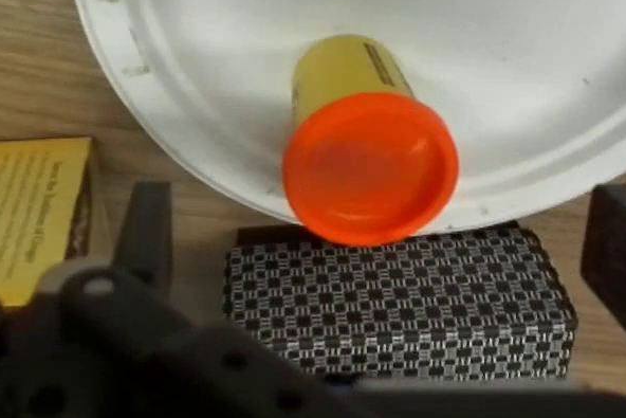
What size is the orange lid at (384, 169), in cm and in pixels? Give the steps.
Real span ≈ 4.9 cm
Edge pixels: (283, 169), (458, 169)
Span in the image = 458 − 283 = 175 px
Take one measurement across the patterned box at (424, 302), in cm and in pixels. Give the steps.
Real span ≈ 11.6 cm
Edge pixels: (224, 305), (569, 300)
Span in the image = √((569 − 224)² + (305 − 300)²) = 345 px
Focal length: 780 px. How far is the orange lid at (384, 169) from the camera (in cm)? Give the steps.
Depth = focal length × real span ÷ span in the image = 780 × 4.9 ÷ 175 = 21.8 cm
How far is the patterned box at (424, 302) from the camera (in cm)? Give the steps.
Depth = focal length × real span ÷ span in the image = 780 × 11.6 ÷ 345 = 26.2 cm
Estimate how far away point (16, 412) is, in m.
0.111
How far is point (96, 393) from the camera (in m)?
0.115
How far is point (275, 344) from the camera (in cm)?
25.5
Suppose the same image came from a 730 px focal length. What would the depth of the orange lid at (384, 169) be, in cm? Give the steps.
Depth = focal length × real span ÷ span in the image = 730 × 4.9 ÷ 175 = 20.4 cm
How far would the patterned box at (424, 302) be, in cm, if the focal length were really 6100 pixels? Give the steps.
Depth = focal length × real span ÷ span in the image = 6100 × 11.6 ÷ 345 = 205.1 cm
